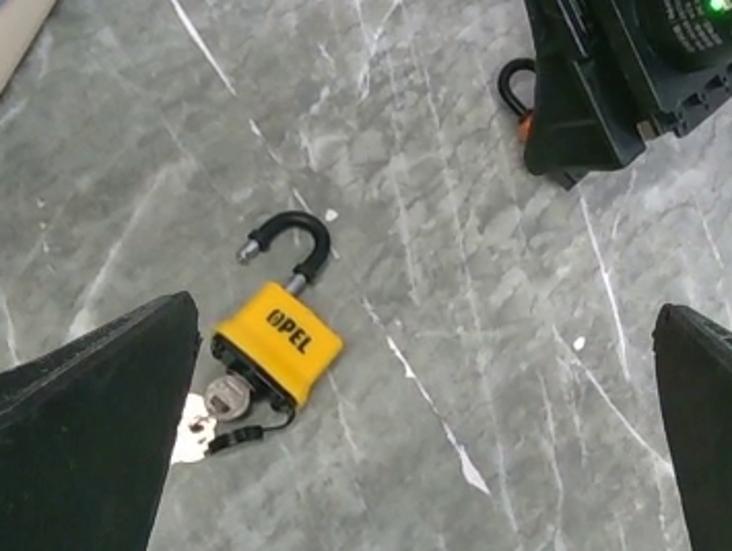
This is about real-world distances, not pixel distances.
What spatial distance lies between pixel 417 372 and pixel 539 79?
0.15 m

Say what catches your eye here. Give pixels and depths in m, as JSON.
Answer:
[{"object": "yellow padlock", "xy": [279, 343], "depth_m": 0.348}]

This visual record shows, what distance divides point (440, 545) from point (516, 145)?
20.7 centimetres

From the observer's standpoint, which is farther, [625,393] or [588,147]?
[625,393]

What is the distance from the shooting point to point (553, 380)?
403 mm

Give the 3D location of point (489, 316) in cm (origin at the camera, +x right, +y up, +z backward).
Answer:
(6.2, -2.0, -40.3)

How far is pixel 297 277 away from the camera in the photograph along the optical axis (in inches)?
14.81

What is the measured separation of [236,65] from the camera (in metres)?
0.41

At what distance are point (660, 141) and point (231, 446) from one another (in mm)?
290

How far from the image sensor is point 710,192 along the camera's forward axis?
453 mm

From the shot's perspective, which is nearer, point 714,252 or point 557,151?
point 557,151

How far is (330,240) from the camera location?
1.294 ft

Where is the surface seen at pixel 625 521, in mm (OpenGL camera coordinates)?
(128, -121, -393)

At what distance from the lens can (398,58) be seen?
16.83 inches

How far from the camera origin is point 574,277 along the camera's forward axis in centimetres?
41.9

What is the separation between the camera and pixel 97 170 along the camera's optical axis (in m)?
0.38

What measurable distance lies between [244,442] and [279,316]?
5.7 cm

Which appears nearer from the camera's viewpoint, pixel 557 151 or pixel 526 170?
pixel 557 151
